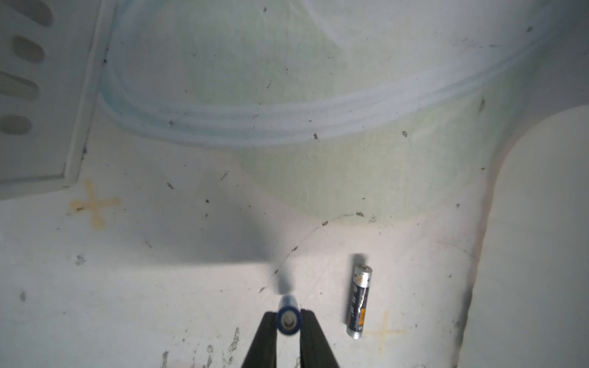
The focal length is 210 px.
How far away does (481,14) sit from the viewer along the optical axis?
10.5cm

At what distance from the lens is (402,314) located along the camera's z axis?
0.449ft

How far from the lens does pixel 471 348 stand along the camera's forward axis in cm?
13.2

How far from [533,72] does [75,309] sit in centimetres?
28.3

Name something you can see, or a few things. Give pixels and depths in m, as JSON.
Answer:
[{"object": "blue battery", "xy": [288, 323], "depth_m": 0.085}, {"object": "counter", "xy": [159, 287], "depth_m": 0.117}, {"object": "black battery", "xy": [359, 302], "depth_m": 0.122}]

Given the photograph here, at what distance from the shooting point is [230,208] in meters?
0.11

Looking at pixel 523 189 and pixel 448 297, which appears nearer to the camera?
pixel 523 189

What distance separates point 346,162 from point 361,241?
4.5 cm

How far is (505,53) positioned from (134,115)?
7.61 inches

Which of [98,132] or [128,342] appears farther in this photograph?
[128,342]

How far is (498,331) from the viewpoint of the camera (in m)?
0.11

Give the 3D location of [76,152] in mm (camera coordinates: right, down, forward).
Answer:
(-100, -18, 97)

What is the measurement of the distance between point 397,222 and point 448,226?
34 mm

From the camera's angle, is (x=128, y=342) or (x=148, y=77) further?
(x=128, y=342)

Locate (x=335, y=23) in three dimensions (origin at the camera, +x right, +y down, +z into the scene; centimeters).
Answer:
(2.2, -7.7, 10.0)

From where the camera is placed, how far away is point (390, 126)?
0.368 feet

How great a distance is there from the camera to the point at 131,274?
114mm

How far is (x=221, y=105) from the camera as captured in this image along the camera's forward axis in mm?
102
